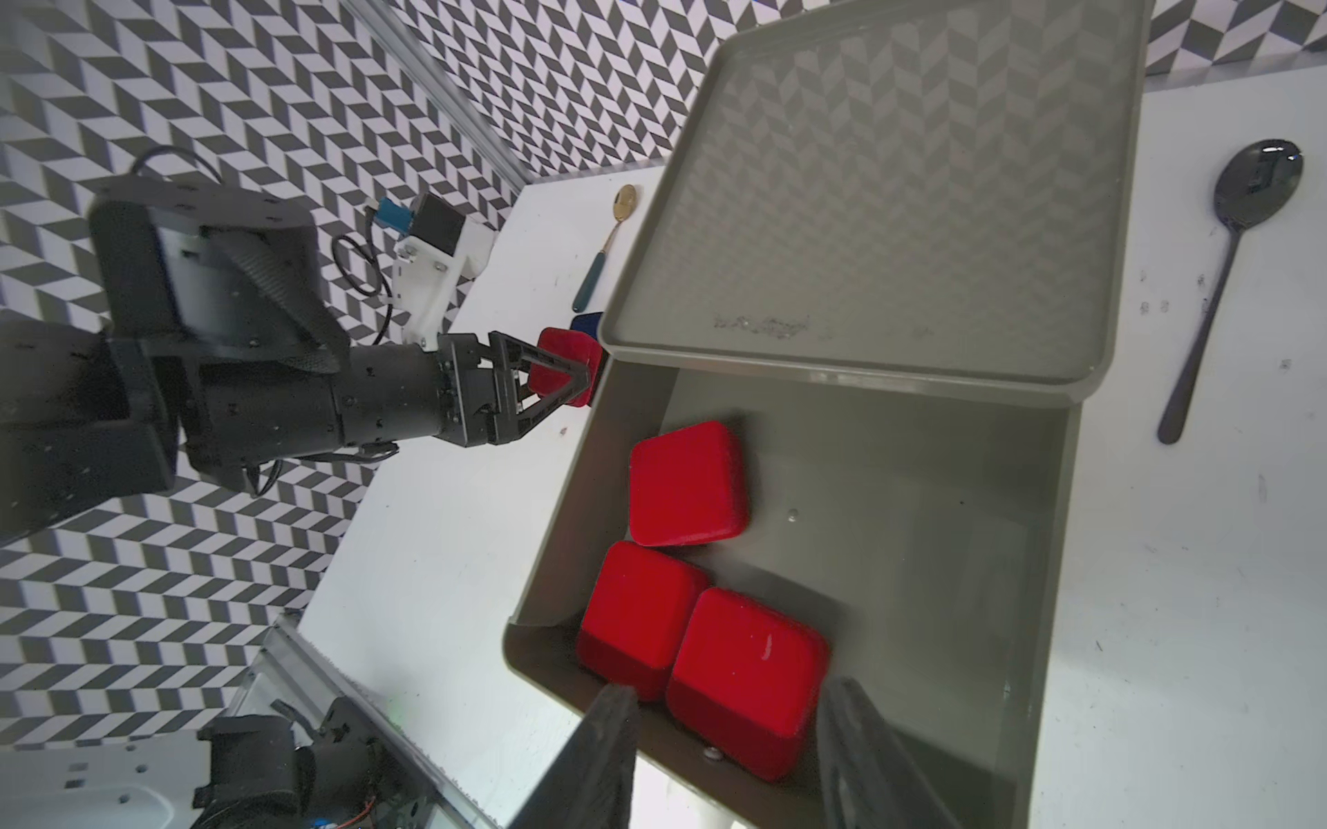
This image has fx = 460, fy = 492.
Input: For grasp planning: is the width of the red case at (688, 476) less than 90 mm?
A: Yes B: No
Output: A
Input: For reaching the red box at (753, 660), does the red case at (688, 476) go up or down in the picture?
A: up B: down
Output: B
